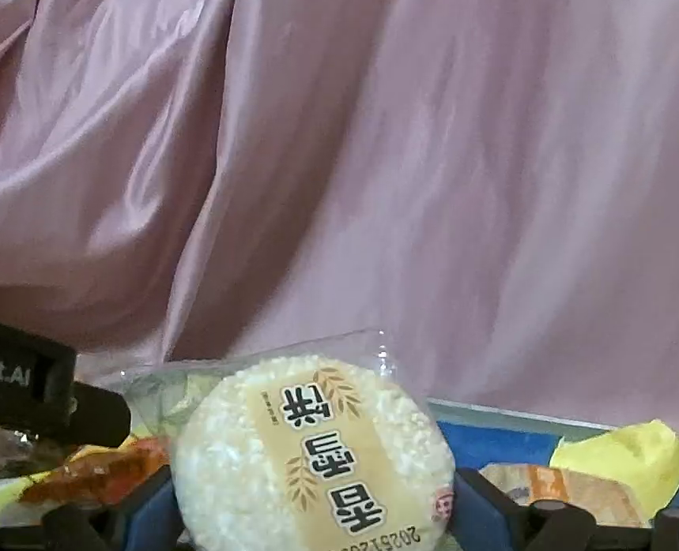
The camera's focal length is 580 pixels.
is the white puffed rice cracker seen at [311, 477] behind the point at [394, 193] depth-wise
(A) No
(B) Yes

A

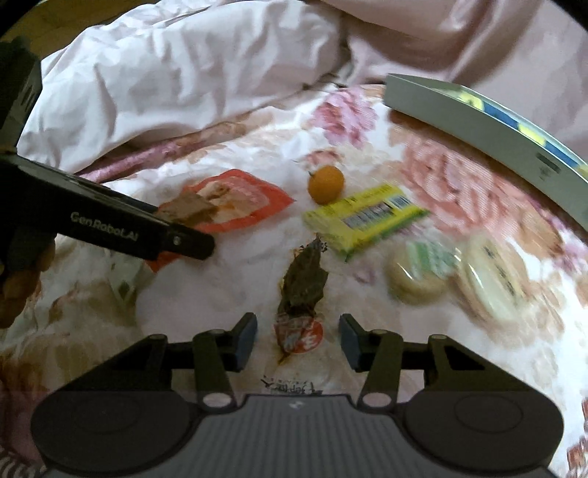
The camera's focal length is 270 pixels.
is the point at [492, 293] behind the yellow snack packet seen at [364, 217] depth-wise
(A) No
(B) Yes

A

